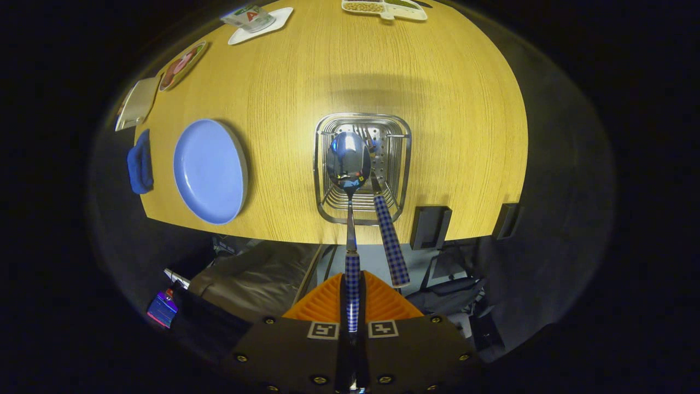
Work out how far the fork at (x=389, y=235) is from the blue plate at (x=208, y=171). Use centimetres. 33.2
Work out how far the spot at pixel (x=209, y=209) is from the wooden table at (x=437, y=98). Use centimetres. 45.0
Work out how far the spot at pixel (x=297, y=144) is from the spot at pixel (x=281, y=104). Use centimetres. 7.7
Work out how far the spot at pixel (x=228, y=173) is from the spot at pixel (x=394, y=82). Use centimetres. 30.2
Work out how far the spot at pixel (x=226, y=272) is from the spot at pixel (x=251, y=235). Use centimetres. 18.9
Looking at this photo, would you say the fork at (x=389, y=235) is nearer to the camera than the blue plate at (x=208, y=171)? Yes.
